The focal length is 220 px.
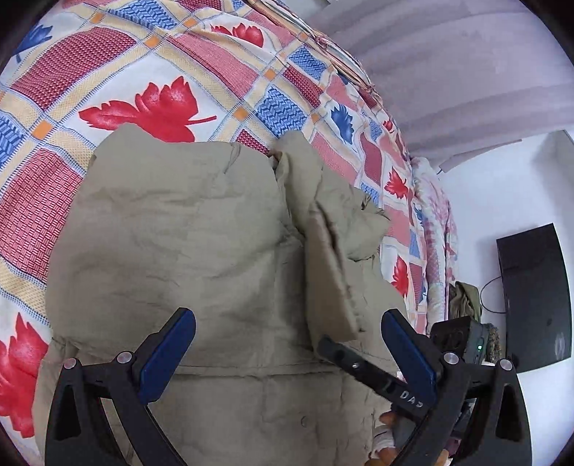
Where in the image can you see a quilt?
(140,87)

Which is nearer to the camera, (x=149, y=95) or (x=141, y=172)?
(x=141, y=172)

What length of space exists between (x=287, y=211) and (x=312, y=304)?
0.373 feet

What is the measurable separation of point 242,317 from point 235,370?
0.164 ft

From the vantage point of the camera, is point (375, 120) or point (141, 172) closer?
point (141, 172)

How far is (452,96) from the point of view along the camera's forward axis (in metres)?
0.650

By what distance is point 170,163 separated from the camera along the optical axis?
17.0 centimetres

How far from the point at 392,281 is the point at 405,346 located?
468mm

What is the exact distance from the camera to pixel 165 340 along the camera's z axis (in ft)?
0.241

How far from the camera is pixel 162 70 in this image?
0.625 feet

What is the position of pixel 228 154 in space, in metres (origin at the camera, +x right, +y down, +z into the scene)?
(-0.060, -0.081, 0.219)

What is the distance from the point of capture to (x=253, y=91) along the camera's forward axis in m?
0.292

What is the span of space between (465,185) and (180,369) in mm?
1481

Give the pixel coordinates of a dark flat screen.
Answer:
(534, 302)

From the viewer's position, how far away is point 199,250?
0.173 meters

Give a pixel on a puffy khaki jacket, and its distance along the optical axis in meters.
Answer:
[184,244], 0.166 meters

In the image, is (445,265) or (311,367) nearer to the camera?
(311,367)

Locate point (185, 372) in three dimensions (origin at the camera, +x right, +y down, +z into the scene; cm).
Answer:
(-7.8, 10.5, 13.5)

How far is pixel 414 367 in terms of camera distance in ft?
0.217

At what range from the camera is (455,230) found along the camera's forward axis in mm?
954
